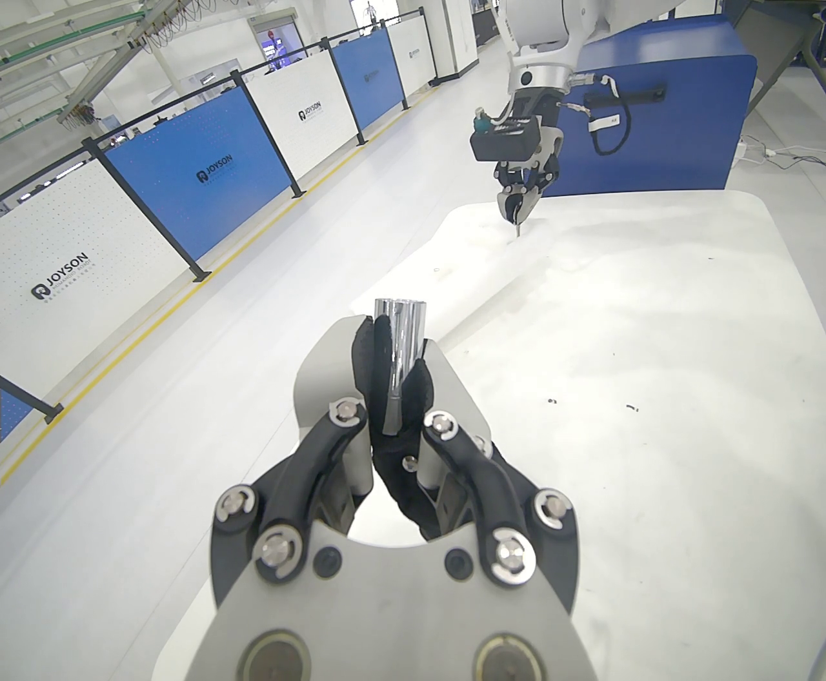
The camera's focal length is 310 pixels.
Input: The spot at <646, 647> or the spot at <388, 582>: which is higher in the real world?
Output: spot at <388, 582>
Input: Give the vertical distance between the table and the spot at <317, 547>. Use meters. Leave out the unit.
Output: 0.288
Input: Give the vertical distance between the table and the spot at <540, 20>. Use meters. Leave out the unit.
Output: 0.327
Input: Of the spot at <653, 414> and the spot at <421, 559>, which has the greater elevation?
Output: spot at <421, 559>
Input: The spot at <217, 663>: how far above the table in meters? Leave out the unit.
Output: 0.296
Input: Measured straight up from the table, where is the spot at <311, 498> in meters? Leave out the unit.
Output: 0.285
